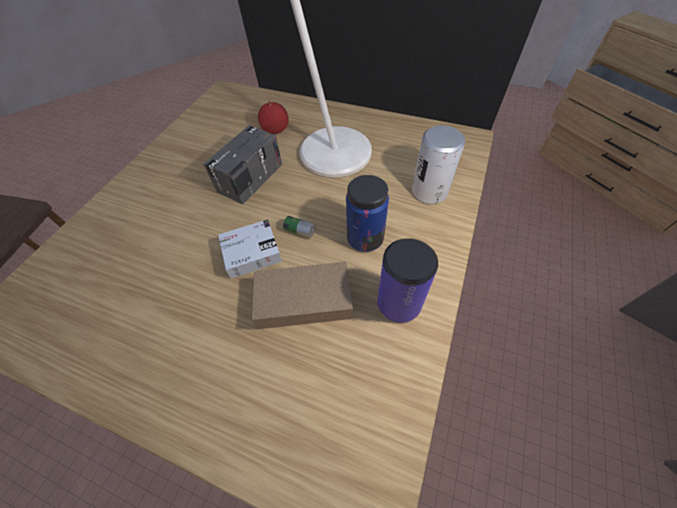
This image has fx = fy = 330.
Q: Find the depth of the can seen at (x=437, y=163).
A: Somewhere near 521 millimetres.
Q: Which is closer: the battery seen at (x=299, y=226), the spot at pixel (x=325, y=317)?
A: The spot at pixel (x=325, y=317), it seems.
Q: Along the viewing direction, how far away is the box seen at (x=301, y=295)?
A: About 467 millimetres.
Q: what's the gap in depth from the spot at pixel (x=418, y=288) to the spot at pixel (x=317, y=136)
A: That's about 307 millimetres.
